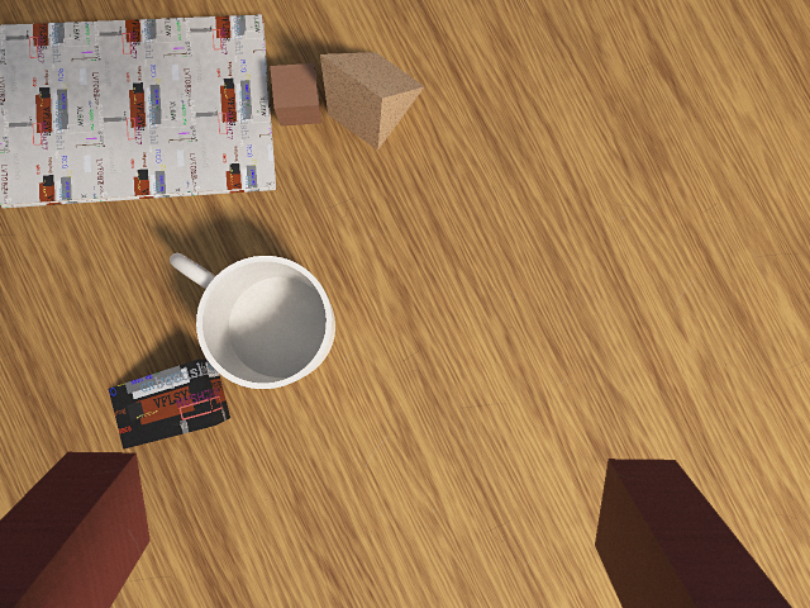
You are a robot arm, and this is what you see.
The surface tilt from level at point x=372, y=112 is 90 deg.
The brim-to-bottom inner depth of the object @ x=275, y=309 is 6.9 centimeters.
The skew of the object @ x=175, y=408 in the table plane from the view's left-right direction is 16 deg.
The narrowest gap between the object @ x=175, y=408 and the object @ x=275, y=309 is 1.1 centimeters.
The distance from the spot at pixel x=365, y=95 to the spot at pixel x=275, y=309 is 17.3 centimeters.
